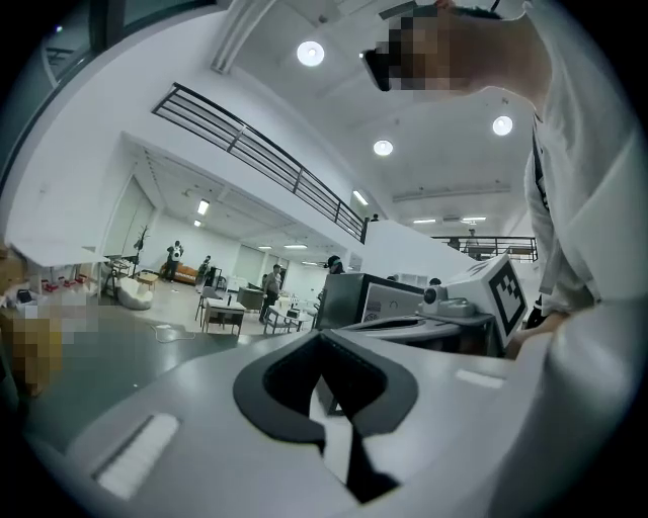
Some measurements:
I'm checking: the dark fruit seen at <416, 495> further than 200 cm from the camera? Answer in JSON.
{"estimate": null}
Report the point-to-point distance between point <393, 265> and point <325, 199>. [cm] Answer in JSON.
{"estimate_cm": 283}
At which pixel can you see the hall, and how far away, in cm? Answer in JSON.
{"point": [242, 299], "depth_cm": 474}
